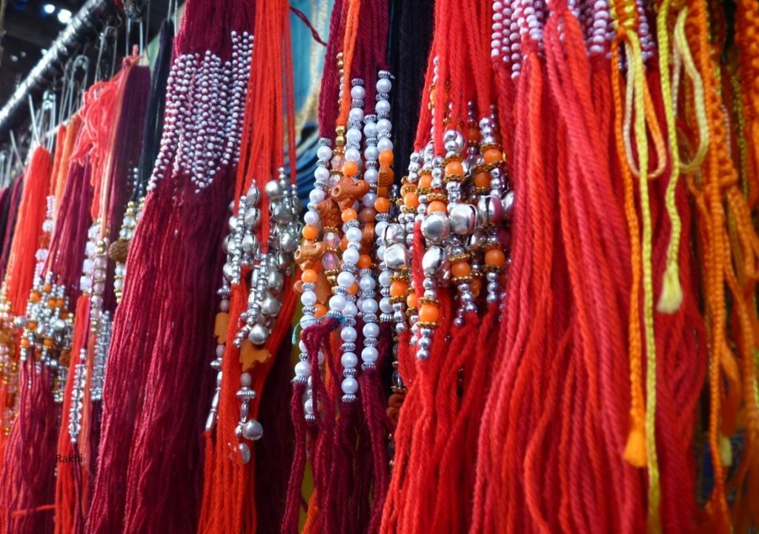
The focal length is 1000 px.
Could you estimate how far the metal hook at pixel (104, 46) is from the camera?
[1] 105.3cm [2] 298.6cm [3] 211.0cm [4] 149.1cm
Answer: 1
